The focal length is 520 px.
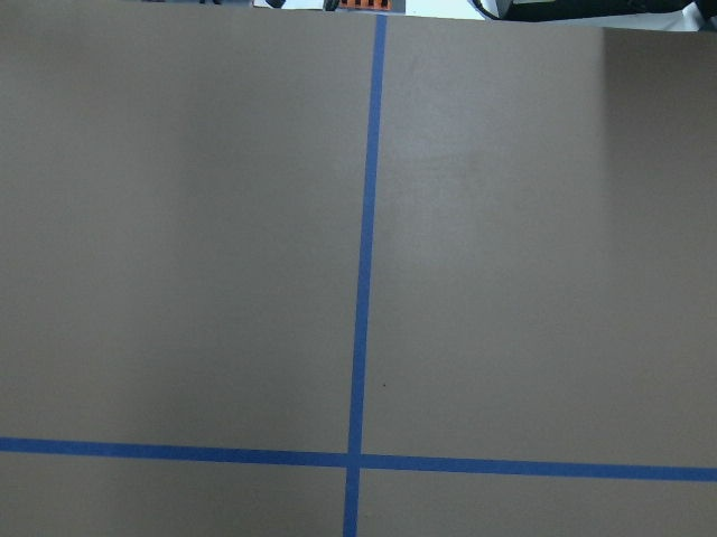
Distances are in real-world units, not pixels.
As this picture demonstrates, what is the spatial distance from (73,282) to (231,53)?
0.246m

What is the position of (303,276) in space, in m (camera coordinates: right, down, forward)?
(-0.047, 0.008, 0.427)

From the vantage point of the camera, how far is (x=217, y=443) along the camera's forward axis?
39.3cm

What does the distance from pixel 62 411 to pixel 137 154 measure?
0.715 ft

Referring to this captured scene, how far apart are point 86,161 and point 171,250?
0.369ft

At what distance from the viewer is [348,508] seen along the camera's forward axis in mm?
384

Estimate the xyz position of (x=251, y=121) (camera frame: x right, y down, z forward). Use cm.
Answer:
(-9.6, -13.0, 46.1)

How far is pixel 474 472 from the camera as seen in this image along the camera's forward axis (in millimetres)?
393

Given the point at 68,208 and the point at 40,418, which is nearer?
the point at 40,418

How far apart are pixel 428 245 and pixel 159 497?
0.284 metres

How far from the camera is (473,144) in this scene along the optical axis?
0.460m

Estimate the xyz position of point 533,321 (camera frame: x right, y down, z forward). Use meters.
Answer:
(0.142, 0.045, 0.422)

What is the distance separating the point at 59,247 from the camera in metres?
0.428

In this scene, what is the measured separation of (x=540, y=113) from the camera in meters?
0.470

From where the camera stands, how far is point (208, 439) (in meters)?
0.394

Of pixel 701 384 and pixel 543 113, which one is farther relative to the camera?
pixel 543 113

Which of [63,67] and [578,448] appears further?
[63,67]

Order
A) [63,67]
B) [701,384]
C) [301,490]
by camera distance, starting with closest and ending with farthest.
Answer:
[301,490] → [701,384] → [63,67]

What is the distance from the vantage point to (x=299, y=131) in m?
0.459

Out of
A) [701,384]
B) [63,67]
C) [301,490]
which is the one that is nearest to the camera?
[301,490]

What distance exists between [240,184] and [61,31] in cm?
23.1

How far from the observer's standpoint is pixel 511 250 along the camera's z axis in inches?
17.21

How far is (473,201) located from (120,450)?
344 millimetres
